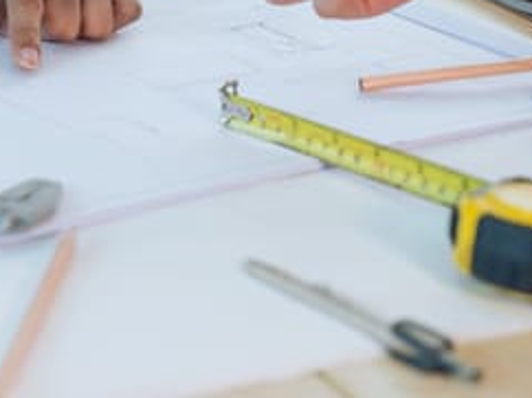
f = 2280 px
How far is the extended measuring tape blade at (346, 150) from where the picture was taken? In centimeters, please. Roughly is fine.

~110 centimeters

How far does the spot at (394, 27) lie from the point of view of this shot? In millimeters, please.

~1321 millimeters

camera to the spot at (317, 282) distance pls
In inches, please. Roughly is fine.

~39 inches

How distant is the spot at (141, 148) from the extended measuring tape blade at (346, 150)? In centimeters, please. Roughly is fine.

~10 centimeters

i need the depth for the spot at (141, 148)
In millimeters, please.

~1124 millimeters

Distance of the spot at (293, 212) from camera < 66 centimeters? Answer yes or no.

no

